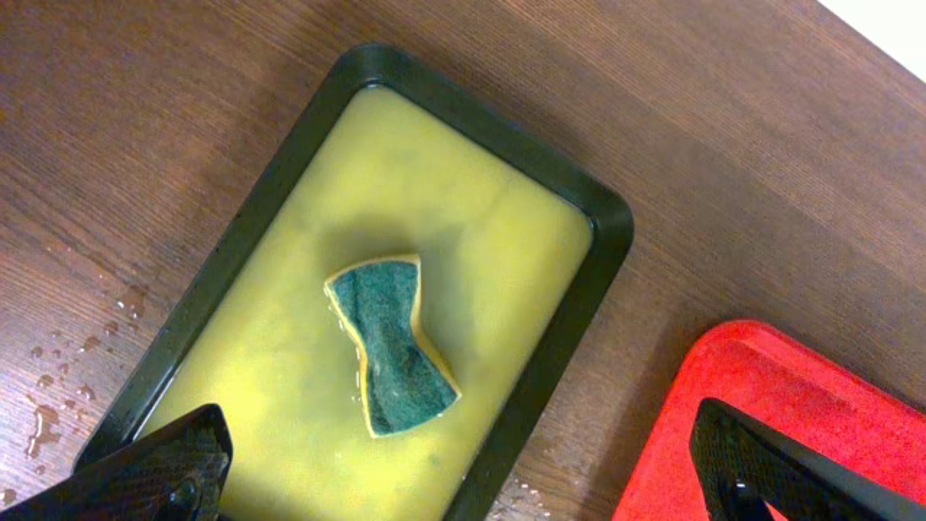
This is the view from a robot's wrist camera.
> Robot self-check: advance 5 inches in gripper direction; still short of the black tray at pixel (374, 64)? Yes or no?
Yes
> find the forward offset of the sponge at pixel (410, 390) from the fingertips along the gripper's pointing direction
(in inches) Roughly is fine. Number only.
5
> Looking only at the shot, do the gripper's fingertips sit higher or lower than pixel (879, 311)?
Lower
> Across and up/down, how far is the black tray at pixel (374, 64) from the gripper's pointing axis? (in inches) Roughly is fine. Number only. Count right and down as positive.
(-2, -2)
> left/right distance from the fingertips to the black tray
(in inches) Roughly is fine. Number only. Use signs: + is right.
-2
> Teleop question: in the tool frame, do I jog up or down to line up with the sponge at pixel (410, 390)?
down
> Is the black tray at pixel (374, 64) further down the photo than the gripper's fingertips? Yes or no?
No
